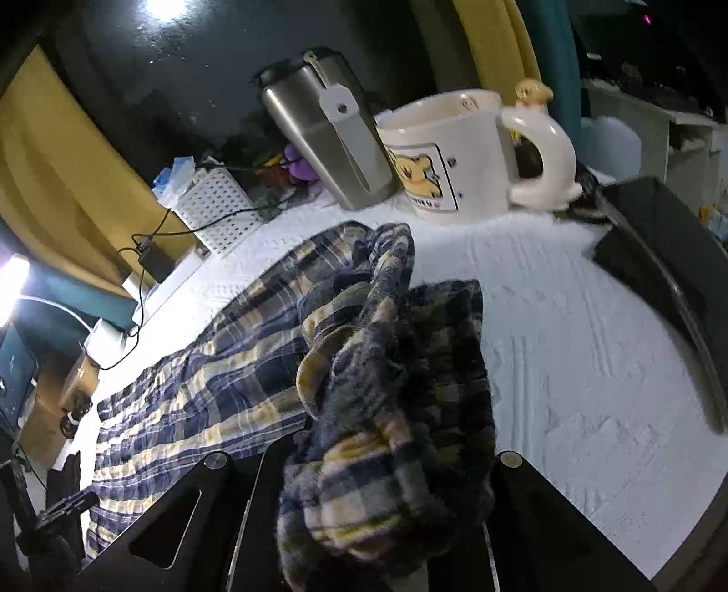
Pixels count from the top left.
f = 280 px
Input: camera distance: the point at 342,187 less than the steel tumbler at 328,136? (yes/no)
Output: no
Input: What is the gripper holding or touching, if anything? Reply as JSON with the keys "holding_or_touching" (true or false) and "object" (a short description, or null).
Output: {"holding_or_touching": true, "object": "plaid cloth"}
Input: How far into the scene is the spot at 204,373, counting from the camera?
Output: roughly 183 mm
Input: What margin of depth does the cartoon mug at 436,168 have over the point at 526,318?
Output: roughly 34 mm
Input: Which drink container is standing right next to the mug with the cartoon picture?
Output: The steel tumbler
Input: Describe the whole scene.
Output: A black gripper is over a table with a white textured cover, where a dark blue, white and yellow plaid cloth is bunched up at one end and spread out at the other. Behind the cloth are a steel tumbler, a cartoon mug and a small white basket, with cables and a lit lamp off to the left. Yellow and teal curtains hang beside a dark window in the background.
